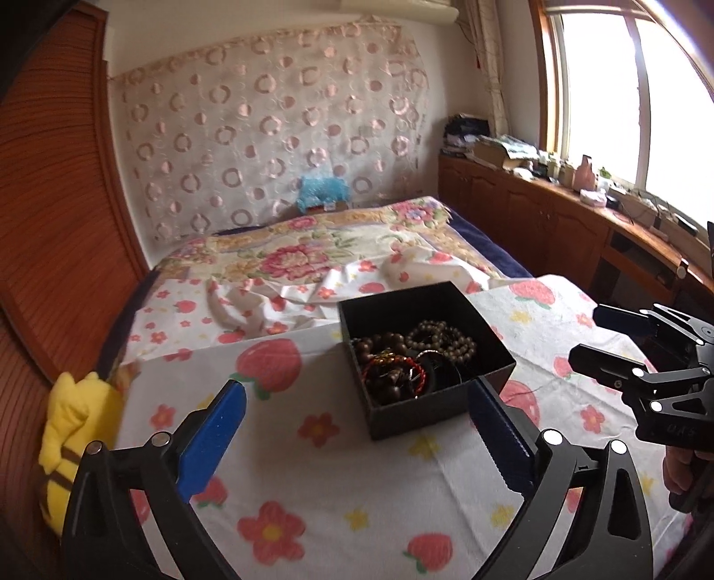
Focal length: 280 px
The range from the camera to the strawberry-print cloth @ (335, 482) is 18.2 cm.
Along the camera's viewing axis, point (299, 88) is 140.7 cm out.
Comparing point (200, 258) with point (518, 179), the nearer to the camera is point (200, 258).
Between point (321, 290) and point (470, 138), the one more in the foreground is point (321, 290).
